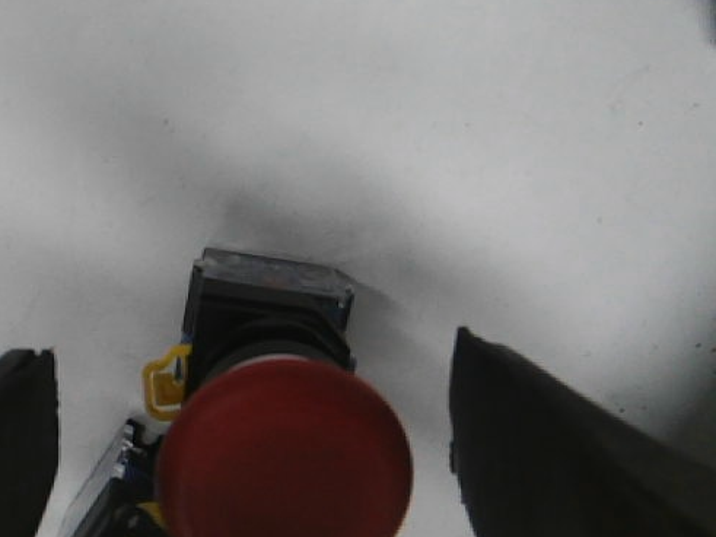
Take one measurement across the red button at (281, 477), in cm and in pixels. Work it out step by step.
True size ≈ 3.8 cm
Endpoints: (158, 477), (411, 477)
Size in pixels = 411 - 158 = 253 px
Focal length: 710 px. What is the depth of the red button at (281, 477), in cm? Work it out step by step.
Depth = focal length × true size / size in pixels = 710 × 3.8 / 253 = 10.7 cm
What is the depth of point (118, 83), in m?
0.17
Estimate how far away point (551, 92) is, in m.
0.17
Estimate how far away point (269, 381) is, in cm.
10.3
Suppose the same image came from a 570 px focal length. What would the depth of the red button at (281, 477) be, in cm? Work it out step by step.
Depth = focal length × true size / size in pixels = 570 × 3.8 / 253 = 8.6 cm
